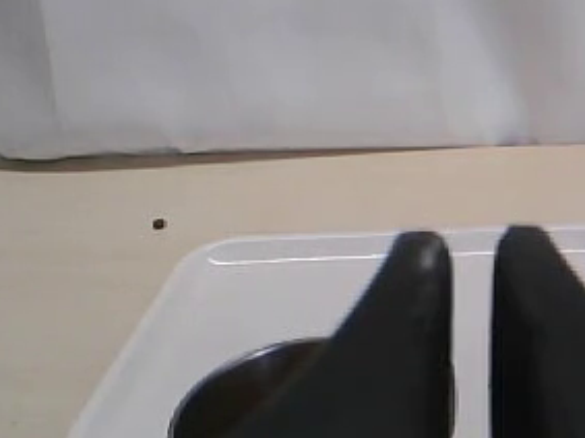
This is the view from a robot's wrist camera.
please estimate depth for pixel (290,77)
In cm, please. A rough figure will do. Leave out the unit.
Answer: 73
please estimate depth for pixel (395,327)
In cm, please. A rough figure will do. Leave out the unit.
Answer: 9
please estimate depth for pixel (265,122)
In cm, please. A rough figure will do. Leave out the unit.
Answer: 76
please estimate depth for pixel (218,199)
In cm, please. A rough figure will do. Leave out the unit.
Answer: 72
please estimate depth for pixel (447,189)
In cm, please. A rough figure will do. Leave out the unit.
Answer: 68
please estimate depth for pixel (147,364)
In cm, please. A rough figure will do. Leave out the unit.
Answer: 55
